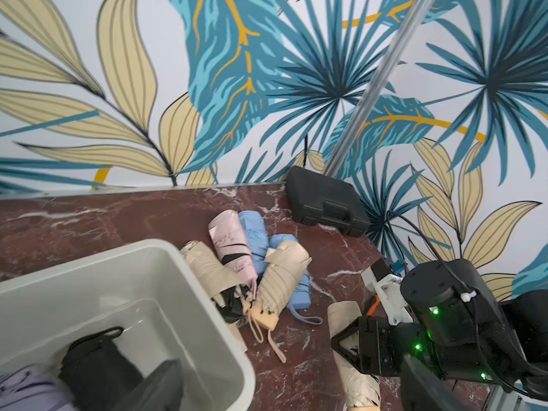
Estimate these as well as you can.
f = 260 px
Where does the storage box at column 2, row 327 sit laterally compared with the fingertips (millimetres)? Left 279 mm.
Along the approach vector, what's the offset from the TCP to the storage box at column 2, row 327 (millimetres)? Around 119 mm.
